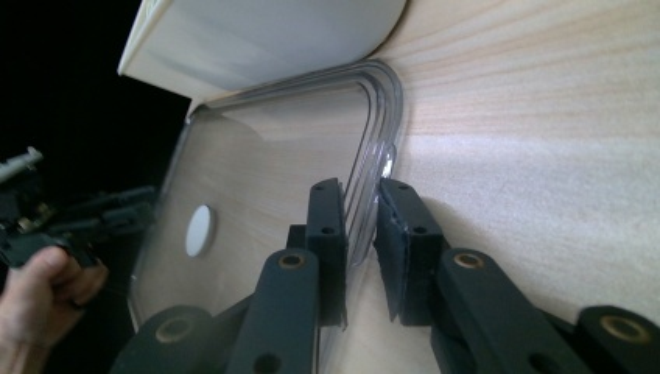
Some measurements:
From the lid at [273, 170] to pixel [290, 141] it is 19 millimetres.
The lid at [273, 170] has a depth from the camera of 183 millimetres.
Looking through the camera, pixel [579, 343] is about 50 millimetres away.
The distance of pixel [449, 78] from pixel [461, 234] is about 51 millimetres.
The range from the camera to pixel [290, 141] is 177 millimetres.
